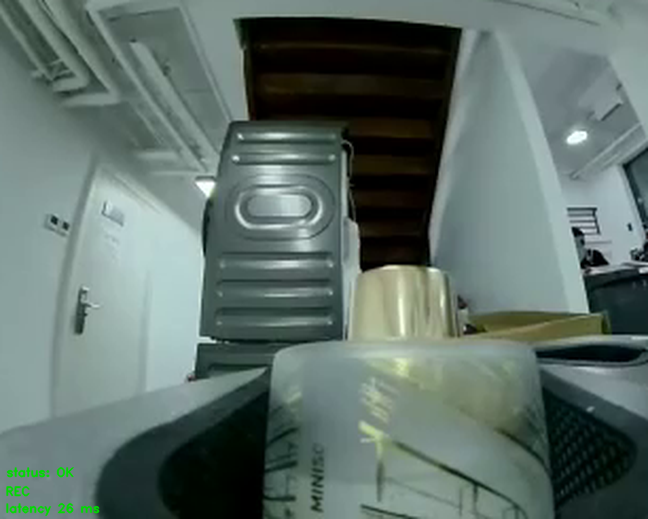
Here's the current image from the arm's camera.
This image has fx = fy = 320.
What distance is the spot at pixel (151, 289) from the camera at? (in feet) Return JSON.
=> {"result_ft": 9.8}
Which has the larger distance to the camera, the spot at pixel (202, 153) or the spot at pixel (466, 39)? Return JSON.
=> {"result": "spot at pixel (202, 153)"}
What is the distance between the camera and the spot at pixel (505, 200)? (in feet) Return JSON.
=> {"result_ft": 4.4}
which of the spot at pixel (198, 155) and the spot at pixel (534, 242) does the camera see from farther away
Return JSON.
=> {"result": "spot at pixel (198, 155)"}
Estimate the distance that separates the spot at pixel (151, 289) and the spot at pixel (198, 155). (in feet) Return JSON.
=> {"result_ft": 4.4}
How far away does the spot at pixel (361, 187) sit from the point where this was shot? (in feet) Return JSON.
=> {"result_ft": 7.5}
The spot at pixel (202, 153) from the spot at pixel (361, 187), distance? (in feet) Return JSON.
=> {"result_ft": 4.6}
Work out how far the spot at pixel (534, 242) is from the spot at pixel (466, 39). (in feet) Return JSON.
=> {"result_ft": 4.3}
